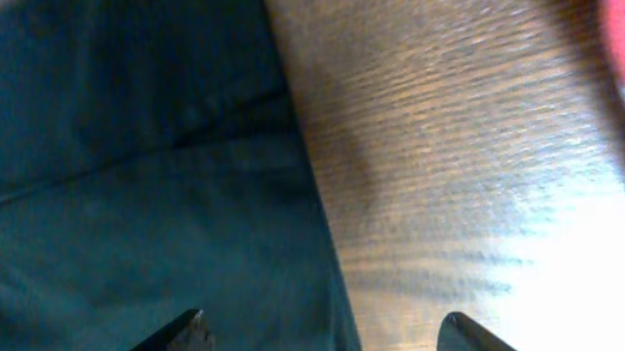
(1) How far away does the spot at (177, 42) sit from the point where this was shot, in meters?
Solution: 0.142
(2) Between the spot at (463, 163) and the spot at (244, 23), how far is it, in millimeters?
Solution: 86
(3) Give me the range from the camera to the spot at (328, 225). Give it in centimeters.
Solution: 14.2
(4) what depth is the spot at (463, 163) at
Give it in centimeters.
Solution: 12.3
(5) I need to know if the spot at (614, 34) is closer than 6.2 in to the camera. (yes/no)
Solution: Yes
